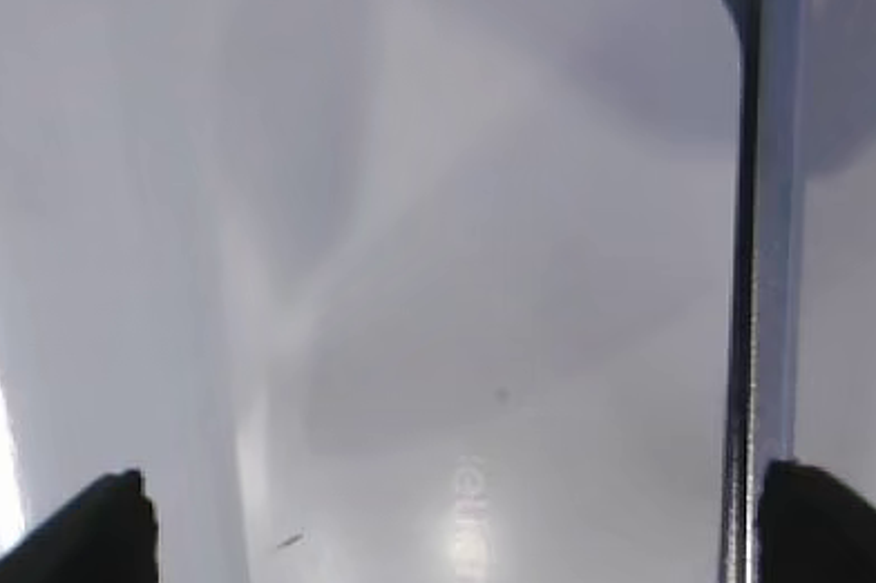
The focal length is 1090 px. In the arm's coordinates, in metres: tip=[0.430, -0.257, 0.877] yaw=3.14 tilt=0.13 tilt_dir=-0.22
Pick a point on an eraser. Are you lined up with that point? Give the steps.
Eraser: at (479, 351)
Where the gripper would land: (468, 439)
Error right in the picture ≈ 0.001 m
Error up in the picture ≈ 0.012 m
Picture right, in the arm's axes = (cos(yaw), sin(yaw)) = (cos(3.14), sin(3.14)) = (-1.000, 0.002)
Picture up, in the arm's axes = (-sin(yaw), cos(yaw)) = (-0.002, -1.000)
Move = error right × picture right + error up × picture up = 0.001 × (-1.000, 0.002) + 0.012 × (-0.002, -1.000) = (-0.001, -0.012) m
Target = tip + move = (0.430, -0.257) + (-0.001, -0.012) = (0.429, -0.269) m
Distance to move = √((-0.001)² + (-0.012)²) = 0.012 m
Lined up (within 0.02 m)? 0.012 < 0.02, so yes
